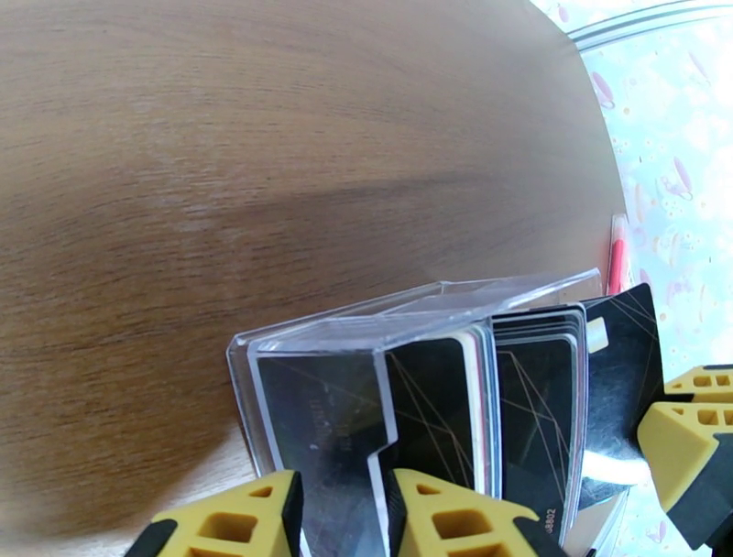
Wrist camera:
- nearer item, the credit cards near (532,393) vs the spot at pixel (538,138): The credit cards near (532,393)
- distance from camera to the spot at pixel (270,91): 12 centimeters
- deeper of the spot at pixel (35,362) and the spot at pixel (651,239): The spot at pixel (651,239)
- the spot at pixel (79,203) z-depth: 8 centimeters
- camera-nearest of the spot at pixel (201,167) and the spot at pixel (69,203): The spot at pixel (69,203)
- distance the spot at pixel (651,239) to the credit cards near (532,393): 56 centimeters
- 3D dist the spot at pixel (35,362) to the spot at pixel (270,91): 11 centimeters
